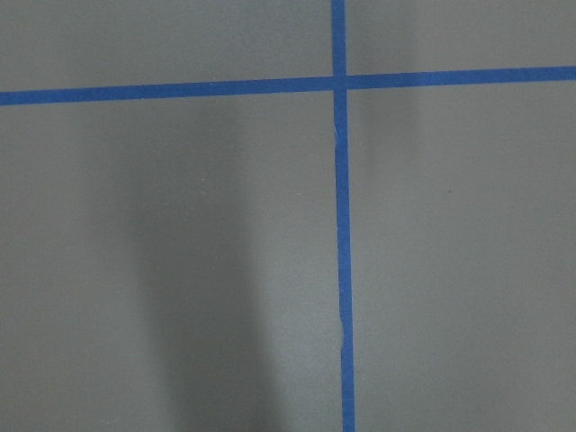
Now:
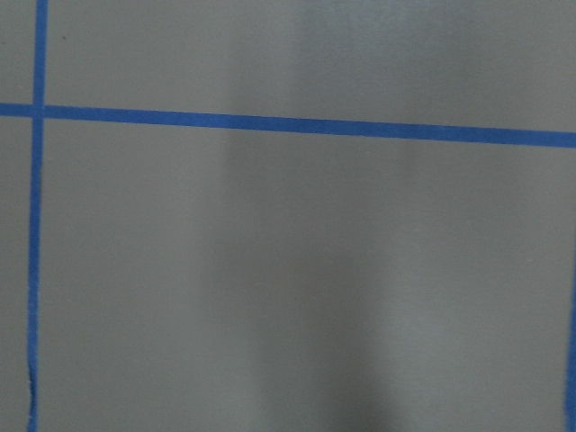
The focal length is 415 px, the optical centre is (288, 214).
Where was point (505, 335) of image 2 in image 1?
[323, 262]
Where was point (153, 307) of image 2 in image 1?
[1, 291]
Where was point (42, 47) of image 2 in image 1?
out of view
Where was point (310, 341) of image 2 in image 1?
[156, 297]
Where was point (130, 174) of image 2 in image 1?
out of view
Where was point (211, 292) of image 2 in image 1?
[55, 267]
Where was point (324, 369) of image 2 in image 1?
[172, 320]
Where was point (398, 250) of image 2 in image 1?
[219, 201]
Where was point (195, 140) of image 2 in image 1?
[11, 123]
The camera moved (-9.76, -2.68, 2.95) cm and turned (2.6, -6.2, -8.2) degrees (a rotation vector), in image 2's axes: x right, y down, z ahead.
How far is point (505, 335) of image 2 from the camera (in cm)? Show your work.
Same point in image 1: (323, 262)
Lens distortion: small
With the camera's turn undone = (323, 262) rotated by (-2.6, 6.2, 8.2) degrees = (360, 290)
Parallax in x = 360 - 505 = -145 px
Pixels from centre = 360 - 288 = 72 px
Depth = (focal length * move right - pixels from centre * move ahead) / parallax = (415 * (-9.76) - 72 * 2.95) / (-145) = (-4050.4 - 212.4) / (-145) = -4262.8 / (-145) = 29.4 cm
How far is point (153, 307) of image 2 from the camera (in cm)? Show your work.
Same point in image 1: (1, 291)
Lens distortion: small
With the camera's turn undone = (1, 291) rotated by (-2.6, 6.2, 8.2) degrees = (53, 269)
Parallax in x = 53 - 153 = -100 px
Pixels from centre = 53 - 288 = -235 px
Depth = (focal length * move right - pixels from centre * move ahead) / parallax = (415 * (-9.76) - (-235) * 2.95) / (-100) = (-4050.4 - (-693.25)) / (-100) = -3357.15 / (-100) = 33.6 cm
